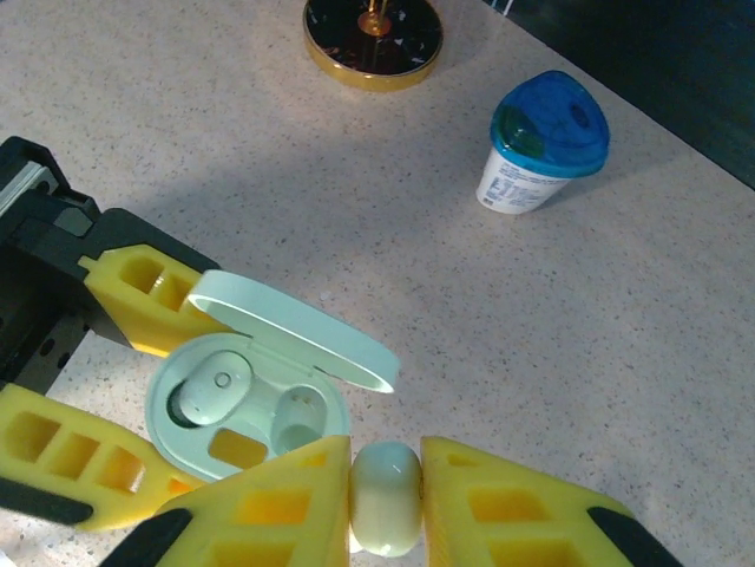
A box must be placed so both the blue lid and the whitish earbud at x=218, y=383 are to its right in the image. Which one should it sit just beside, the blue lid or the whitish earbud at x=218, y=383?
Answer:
the whitish earbud
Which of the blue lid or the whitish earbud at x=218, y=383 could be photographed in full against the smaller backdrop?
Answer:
the whitish earbud
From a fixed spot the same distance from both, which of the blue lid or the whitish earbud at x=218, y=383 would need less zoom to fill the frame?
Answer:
the blue lid
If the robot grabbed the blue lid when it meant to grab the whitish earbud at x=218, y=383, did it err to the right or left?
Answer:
right
